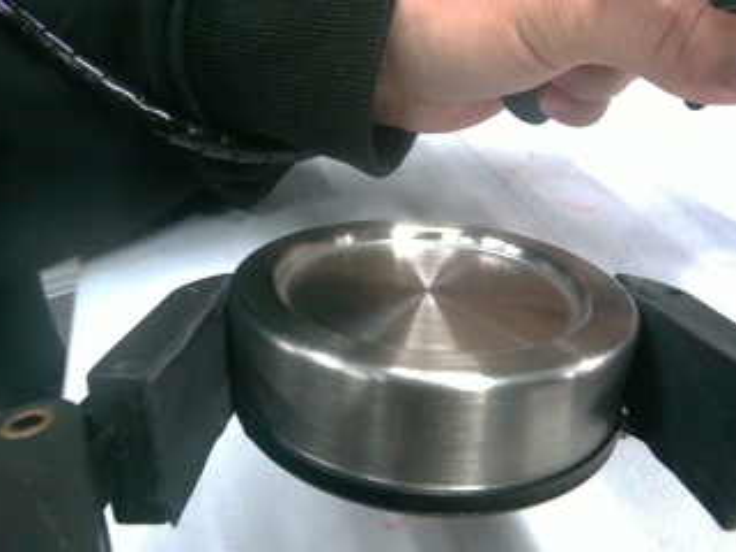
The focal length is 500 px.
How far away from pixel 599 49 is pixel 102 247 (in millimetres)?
210

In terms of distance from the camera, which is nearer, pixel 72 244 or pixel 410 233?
pixel 410 233

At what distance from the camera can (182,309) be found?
8.0 centimetres

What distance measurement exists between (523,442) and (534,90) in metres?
0.143

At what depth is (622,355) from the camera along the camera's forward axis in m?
0.073

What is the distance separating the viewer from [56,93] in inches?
6.73

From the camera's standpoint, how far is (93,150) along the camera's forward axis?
0.188 m

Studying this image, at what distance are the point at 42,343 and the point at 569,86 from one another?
390 mm

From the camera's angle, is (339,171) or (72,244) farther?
(339,171)

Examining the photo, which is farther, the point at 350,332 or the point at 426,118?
the point at 426,118

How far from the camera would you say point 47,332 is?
37.5cm

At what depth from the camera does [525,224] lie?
222mm

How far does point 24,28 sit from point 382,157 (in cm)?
12.5

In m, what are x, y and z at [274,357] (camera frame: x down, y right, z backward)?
(0.012, -0.013, -0.072)

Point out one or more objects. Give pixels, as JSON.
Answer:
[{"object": "steel lid", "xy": [431, 355]}]

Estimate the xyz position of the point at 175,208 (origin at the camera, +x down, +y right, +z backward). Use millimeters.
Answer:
(-34, -95, -250)

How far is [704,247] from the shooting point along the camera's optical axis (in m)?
0.203

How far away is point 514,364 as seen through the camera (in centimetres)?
6.6
